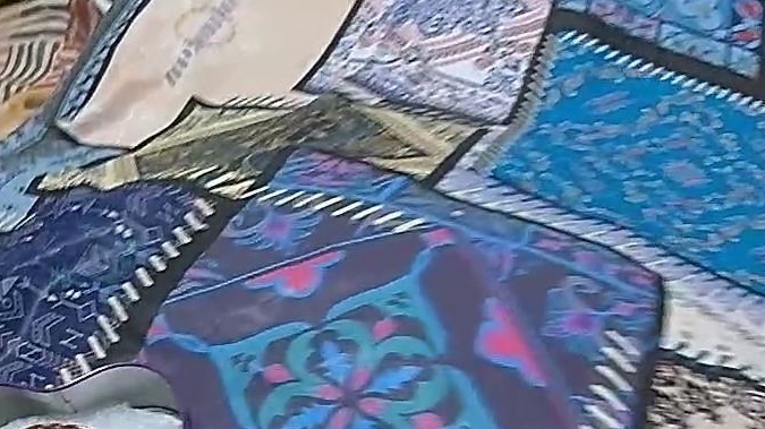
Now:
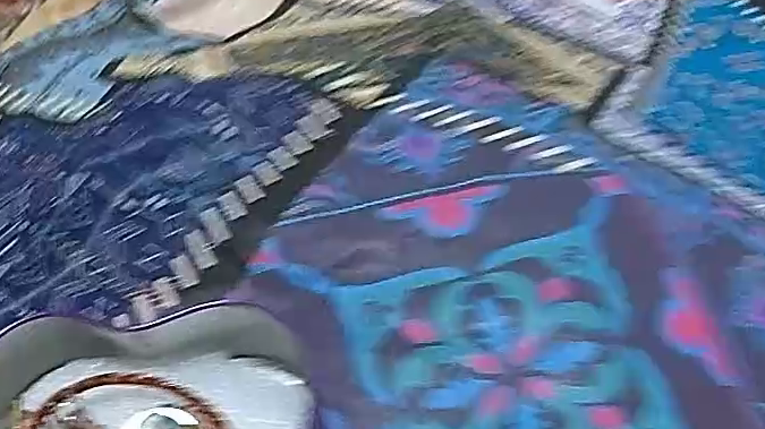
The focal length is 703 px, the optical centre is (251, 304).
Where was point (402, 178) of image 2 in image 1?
[263, 255]
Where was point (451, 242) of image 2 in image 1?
[302, 302]
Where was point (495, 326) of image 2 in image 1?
[336, 362]
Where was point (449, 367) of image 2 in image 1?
[300, 398]
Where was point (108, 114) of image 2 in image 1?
[34, 224]
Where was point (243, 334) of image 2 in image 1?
[138, 390]
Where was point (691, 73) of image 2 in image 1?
[552, 123]
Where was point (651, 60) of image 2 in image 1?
[512, 118]
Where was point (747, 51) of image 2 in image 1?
[610, 92]
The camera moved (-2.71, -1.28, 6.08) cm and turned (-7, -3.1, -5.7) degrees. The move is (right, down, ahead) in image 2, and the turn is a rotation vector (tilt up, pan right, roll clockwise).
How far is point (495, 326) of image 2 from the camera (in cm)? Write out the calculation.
In image 1: (336, 362)
Lens distortion: too large to triangulate
Depth by eye ≈ 19.9 cm
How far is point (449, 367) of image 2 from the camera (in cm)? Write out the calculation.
In image 1: (300, 398)
Lens distortion: small
With the camera's turn undone = (300, 398) rotated by (7, 3.1, 5.7) degrees = (332, 318)
Disparity in x = 332 - 449 = -117 px
Pixels from centre = 332 - 251 = 81 px
Depth = (focal length × move right - pixels from centre × move ahead) / disparity = (703 × (-2.71) - 81 × 6.08) / (-117) = (-1905.13 - 492.48) / (-117) = -2397.61 / (-117) = 20.5 cm
